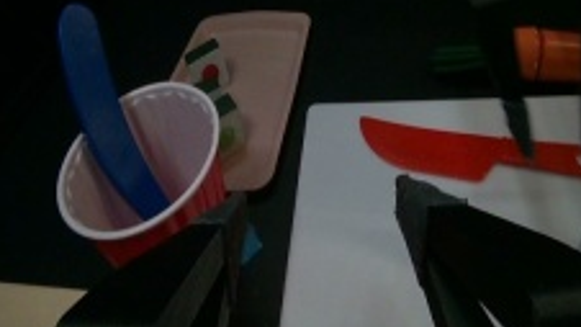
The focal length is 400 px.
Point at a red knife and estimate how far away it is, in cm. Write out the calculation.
Location: (458, 155)
Endpoints: (481, 179), (486, 138)
Span in the image = √((486 − 481)² + (179 − 138)²) = 41 px
True span ≈ 3.1 cm
Distance = focal length × true span ÷ span in the image = 400 × 3.1 ÷ 41 = 30.2 cm
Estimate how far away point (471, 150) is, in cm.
32.2
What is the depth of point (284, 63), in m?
0.434
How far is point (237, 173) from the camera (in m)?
0.352
